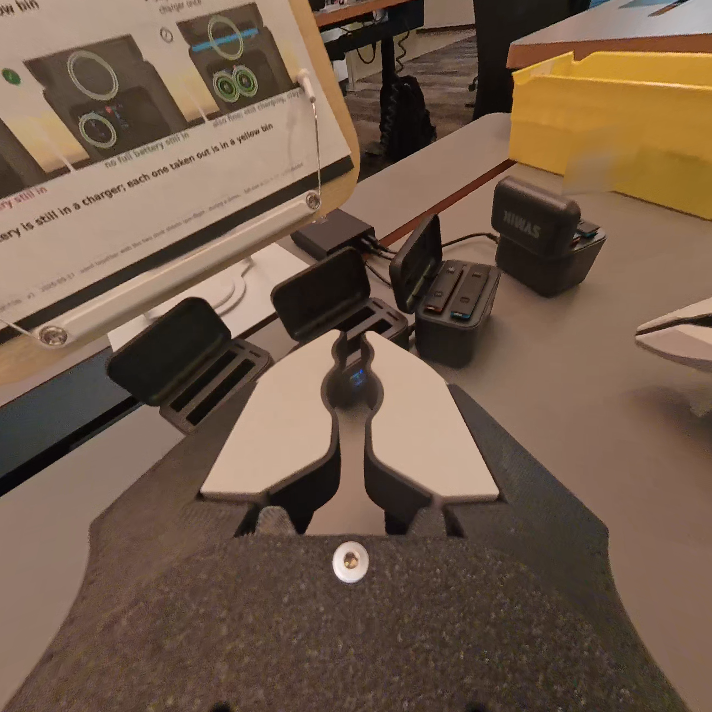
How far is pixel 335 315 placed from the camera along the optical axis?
9.34 inches

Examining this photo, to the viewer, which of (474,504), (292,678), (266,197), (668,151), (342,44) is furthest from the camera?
(342,44)

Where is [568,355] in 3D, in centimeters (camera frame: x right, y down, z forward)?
(16.7, 0.0, 23.5)

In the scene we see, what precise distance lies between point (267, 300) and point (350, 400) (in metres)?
0.166

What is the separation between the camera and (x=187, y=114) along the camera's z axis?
0.197 metres

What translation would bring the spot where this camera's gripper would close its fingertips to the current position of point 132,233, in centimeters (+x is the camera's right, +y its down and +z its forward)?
(-14.3, -7.0, 5.0)

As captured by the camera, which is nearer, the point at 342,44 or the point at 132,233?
the point at 132,233

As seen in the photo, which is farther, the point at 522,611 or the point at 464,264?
the point at 464,264

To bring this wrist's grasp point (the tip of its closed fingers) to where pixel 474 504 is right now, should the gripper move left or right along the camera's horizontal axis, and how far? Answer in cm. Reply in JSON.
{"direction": "right", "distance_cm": 2.6}

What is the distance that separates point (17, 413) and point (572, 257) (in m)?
0.519

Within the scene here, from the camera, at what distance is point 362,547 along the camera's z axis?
5.1cm

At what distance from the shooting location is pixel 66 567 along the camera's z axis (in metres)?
0.195

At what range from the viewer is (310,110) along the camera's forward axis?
9.26 inches

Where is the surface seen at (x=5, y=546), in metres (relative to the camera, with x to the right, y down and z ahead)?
(-0.246, 0.134, 0.210)

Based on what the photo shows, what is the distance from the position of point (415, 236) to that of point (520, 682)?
0.215 metres

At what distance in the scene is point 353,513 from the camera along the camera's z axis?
0.189 m

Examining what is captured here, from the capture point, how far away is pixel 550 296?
10.87 inches

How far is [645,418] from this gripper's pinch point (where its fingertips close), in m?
0.205

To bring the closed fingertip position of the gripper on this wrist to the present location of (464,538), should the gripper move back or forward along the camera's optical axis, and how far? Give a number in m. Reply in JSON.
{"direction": "back", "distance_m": 0.087}

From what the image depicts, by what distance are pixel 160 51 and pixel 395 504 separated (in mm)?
283

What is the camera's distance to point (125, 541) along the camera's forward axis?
54mm

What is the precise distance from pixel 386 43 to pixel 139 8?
2.317 m

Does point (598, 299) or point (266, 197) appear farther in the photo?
point (598, 299)

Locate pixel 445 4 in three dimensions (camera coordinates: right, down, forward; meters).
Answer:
(1.494, -5.867, 4.983)

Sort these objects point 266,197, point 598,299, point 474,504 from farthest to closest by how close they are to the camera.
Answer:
point 598,299 > point 266,197 > point 474,504

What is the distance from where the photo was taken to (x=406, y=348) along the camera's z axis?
23.0cm

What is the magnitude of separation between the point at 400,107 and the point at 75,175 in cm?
242.4
